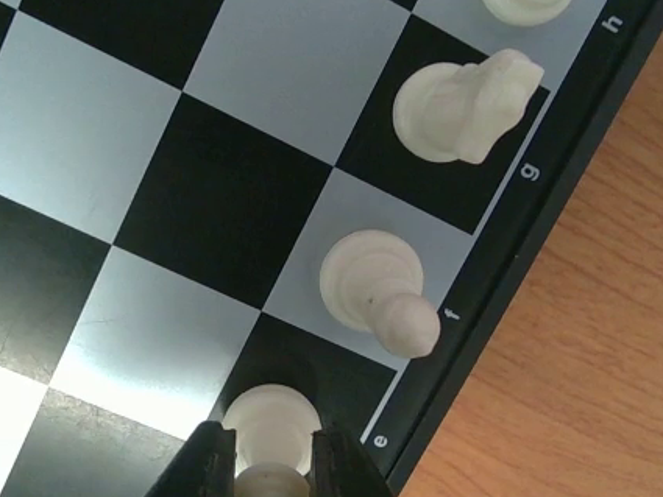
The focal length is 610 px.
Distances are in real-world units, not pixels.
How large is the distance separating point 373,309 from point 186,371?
4.4 cm

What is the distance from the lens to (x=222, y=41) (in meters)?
0.109

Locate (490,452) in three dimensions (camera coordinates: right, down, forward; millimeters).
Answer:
(40, 51, 158)

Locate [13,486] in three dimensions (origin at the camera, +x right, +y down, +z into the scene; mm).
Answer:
(-65, 49, 119)

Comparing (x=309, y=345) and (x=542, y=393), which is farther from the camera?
(x=542, y=393)

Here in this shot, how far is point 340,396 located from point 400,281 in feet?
0.113

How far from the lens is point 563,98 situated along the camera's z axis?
124 mm

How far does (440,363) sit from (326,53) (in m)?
0.067

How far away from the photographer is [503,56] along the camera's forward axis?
92 millimetres

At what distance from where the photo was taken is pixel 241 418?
4.51 inches

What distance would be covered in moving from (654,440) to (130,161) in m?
0.148

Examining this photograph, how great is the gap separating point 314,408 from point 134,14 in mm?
84

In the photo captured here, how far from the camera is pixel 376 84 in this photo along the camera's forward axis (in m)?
0.116

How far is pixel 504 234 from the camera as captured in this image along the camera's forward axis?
0.127 metres

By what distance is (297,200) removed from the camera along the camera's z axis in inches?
4.63

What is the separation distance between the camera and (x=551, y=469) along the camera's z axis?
163 millimetres

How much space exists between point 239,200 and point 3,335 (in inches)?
2.07

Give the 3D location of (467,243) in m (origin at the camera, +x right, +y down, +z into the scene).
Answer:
(0.027, -0.001, 0.126)

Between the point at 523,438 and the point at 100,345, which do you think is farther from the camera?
the point at 523,438

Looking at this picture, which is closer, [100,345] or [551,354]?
[100,345]

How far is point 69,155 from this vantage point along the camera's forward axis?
0.108m
